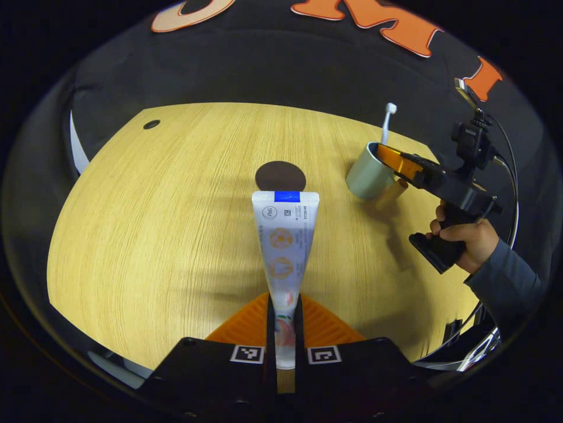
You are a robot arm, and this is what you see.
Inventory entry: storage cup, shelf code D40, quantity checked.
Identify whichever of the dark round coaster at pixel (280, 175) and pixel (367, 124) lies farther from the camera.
pixel (367, 124)

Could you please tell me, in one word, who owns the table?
Unknown.

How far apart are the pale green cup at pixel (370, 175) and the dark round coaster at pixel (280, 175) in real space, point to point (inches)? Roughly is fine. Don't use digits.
six inches

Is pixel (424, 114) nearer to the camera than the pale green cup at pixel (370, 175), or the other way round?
the pale green cup at pixel (370, 175)

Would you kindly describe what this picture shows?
A gripper holds a white tube above a light wooden table with a dark round disc on it, while a person's hand operates a second gripper at a pale green cup containing a toothbrush.

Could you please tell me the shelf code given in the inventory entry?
Shelf code D40.

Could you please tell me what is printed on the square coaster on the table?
The coaster is actually round, and it looks plain and dark with no visible print.

